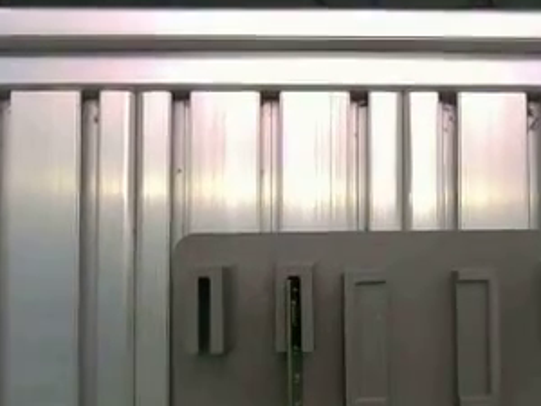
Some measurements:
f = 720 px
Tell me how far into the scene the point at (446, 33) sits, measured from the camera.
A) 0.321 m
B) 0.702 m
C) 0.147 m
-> A
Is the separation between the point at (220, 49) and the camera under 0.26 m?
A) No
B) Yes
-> A
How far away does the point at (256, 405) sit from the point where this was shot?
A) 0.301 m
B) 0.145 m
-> A
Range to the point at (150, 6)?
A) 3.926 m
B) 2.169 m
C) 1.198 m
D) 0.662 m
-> C
